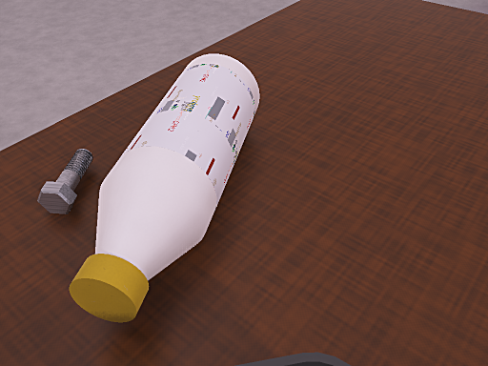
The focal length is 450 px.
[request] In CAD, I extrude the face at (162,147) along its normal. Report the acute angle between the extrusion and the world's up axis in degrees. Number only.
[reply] 5
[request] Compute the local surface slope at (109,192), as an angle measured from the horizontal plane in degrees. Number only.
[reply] 44
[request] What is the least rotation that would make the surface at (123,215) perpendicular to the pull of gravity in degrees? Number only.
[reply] 24
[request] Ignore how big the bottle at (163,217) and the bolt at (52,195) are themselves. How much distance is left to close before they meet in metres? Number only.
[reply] 0.03
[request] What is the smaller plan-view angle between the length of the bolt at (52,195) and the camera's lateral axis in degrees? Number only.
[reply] 83
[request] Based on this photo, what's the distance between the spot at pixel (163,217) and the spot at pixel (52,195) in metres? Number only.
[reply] 0.09
